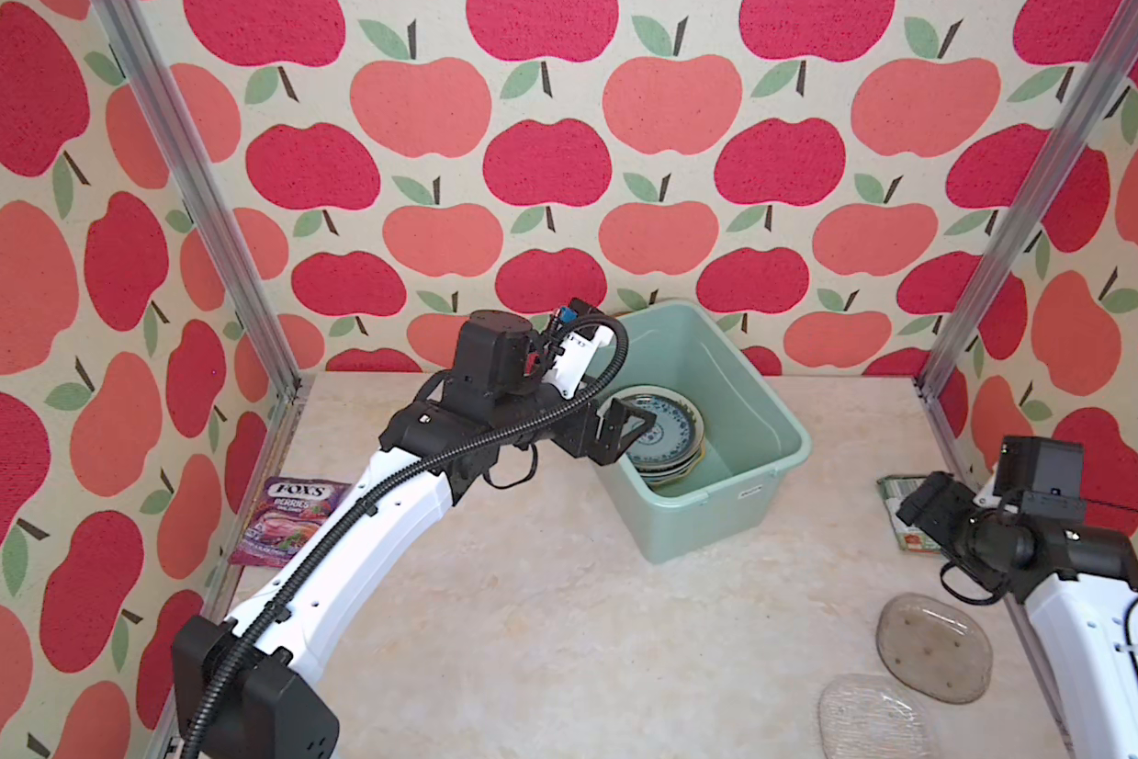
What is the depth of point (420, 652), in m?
0.91
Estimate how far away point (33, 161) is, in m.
0.68
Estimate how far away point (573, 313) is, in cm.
64.2
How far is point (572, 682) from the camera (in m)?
0.89
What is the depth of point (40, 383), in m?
0.70
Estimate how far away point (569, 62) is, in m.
0.87
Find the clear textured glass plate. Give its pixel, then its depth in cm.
(841, 716), 85.4 cm
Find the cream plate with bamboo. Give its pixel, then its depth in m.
(689, 468), 1.073 m
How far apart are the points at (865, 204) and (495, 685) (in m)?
0.88
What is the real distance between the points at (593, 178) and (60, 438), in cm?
74.7
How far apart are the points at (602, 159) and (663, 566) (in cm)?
60.0
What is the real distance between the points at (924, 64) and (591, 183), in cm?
45.9
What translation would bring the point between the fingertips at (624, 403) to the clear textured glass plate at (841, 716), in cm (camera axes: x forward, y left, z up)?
10.3, -28.4, -39.0
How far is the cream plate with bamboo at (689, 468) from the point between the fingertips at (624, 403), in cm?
35.7
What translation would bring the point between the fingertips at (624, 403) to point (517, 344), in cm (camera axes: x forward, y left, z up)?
-16.5, 10.5, 4.2
